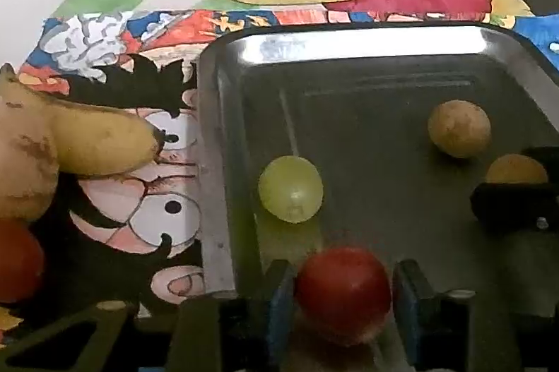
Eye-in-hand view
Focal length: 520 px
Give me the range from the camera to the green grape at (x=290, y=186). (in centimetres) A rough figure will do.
About 20 cm.
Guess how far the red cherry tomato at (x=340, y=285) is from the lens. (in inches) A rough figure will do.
About 6 in.
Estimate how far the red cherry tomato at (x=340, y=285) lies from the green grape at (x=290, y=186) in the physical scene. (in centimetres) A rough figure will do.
It's about 6 cm.
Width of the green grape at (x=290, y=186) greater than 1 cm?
yes
